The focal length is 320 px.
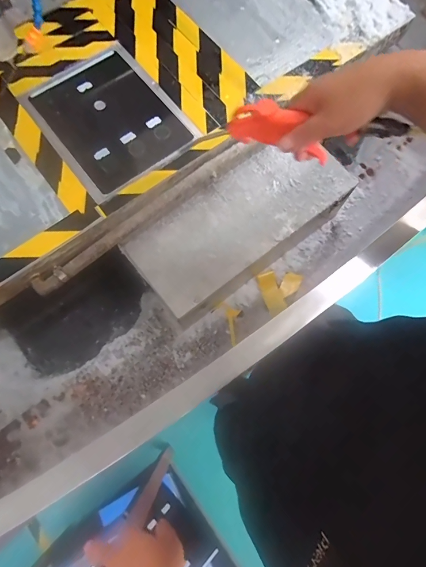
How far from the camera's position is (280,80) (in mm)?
658

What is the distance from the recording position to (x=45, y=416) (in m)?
0.66

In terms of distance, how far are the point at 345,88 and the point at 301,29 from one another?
519 millimetres

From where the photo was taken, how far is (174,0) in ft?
2.37

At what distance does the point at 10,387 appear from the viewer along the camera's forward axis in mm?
685

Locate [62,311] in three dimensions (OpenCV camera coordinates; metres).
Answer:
(-0.344, 0.064, 0.737)

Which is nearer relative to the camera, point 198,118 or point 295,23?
point 198,118

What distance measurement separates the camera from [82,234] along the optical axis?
0.56 metres

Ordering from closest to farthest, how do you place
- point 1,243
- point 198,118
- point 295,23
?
point 1,243, point 198,118, point 295,23

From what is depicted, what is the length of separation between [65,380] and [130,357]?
0.14 m

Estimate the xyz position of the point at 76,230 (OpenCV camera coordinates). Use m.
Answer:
(-0.240, -0.093, 0.567)

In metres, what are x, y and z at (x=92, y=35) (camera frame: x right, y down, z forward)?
(-0.255, -0.524, 0.683)

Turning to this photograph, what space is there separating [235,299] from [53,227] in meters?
0.40

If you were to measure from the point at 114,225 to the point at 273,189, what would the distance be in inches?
12.73

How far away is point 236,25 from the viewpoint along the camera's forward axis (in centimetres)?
70.2

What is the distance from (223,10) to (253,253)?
557mm

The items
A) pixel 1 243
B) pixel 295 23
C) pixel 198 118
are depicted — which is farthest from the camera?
pixel 295 23

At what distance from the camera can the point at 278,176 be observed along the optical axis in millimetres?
667

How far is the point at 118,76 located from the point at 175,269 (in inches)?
16.56

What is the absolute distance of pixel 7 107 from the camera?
63.0 cm

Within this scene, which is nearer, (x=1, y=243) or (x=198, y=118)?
(x=1, y=243)

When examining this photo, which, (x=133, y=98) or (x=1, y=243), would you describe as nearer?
(x=1, y=243)

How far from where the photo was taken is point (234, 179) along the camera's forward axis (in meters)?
0.66
